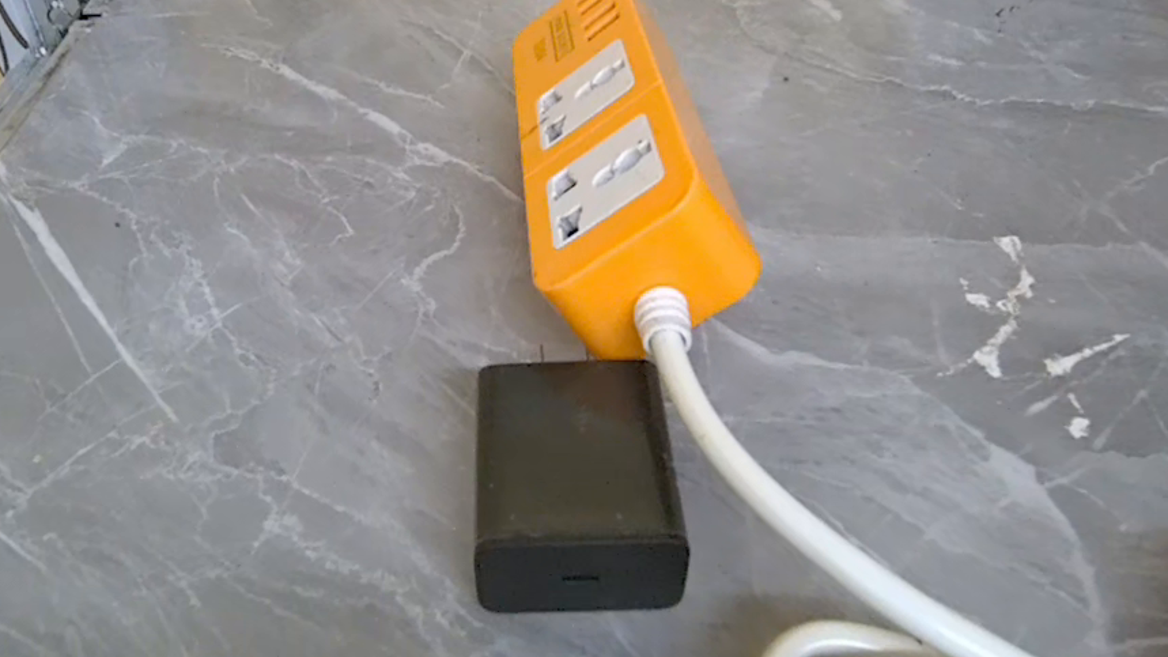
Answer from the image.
**Question:** What depth would a depth sensor at the camera report for the orange socket strip at (627, 157) (millimetres)?
**Answer:** 250 millimeters.

**Question:** Give your best guess for how wide the black plug at (573, 490) is. Use millimetres.
**Answer:** 46 millimeters.

**Question:** What's the distance to the black plug at (573, 490) from the camera position (millimetres)?
**Answer:** 207 millimeters.

